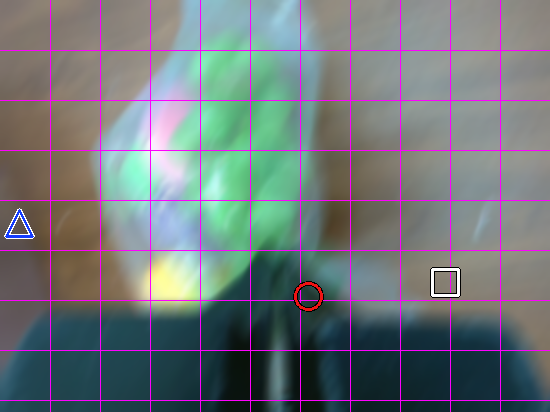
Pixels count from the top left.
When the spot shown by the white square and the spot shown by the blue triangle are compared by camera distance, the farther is the spot shown by the blue triangle.
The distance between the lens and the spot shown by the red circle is 0.088 m.
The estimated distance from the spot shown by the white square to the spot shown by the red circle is 0.227 m.
